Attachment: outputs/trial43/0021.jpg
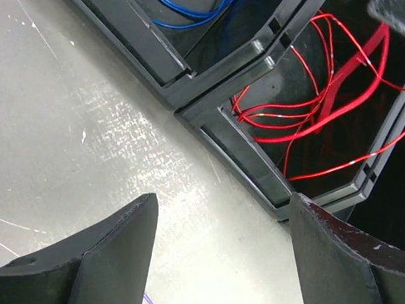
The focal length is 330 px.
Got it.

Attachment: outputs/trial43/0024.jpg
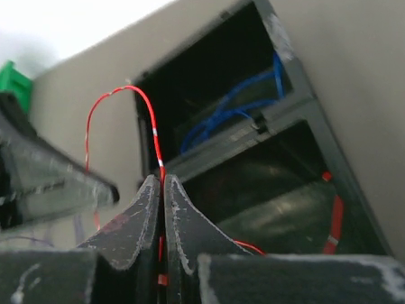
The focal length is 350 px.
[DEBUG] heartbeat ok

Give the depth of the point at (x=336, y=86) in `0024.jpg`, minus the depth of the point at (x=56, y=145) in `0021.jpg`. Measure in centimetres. 9.2 centimetres
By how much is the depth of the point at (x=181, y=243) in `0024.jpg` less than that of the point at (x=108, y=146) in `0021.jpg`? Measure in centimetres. 13.0 centimetres
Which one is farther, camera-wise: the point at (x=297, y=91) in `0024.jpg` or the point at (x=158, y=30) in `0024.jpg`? The point at (x=158, y=30) in `0024.jpg`
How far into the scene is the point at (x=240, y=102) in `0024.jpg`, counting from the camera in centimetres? 33.8 centimetres
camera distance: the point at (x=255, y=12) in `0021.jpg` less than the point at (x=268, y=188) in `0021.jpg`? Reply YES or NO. YES
